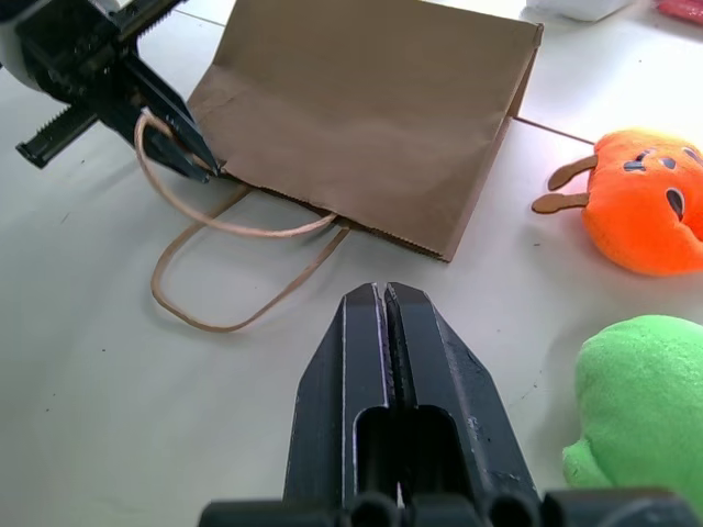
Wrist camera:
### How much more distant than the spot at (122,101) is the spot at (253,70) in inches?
2.3

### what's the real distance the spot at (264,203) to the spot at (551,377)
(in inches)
7.5

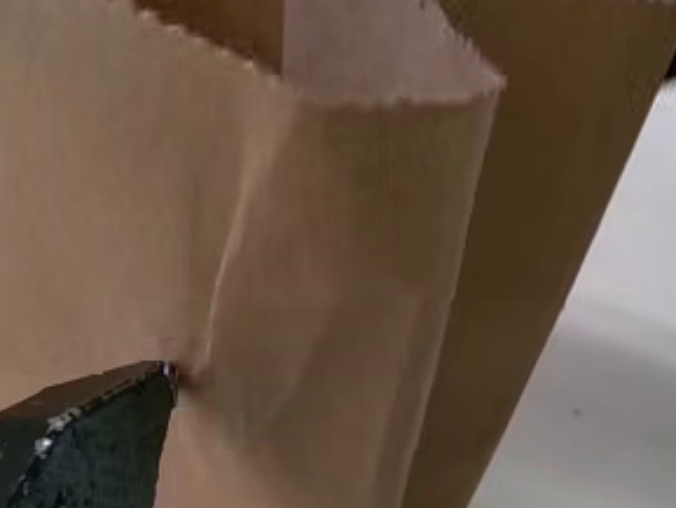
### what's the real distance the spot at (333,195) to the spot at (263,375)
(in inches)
0.9

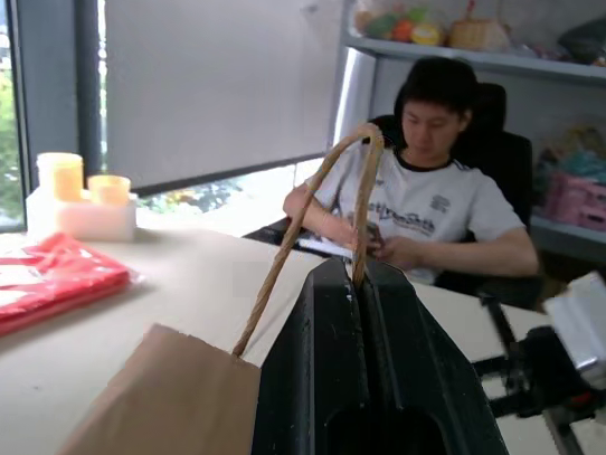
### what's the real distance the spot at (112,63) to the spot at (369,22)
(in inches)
35.6

